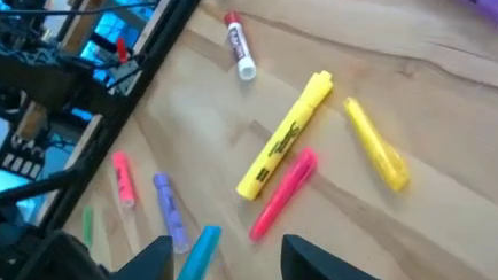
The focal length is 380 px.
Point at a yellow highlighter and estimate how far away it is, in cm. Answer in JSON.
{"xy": [319, 85], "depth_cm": 29.6}
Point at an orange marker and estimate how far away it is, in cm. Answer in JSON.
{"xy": [121, 161], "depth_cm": 56.9}
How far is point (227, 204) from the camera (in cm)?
35.5
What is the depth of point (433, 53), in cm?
24.4
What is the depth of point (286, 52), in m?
0.366
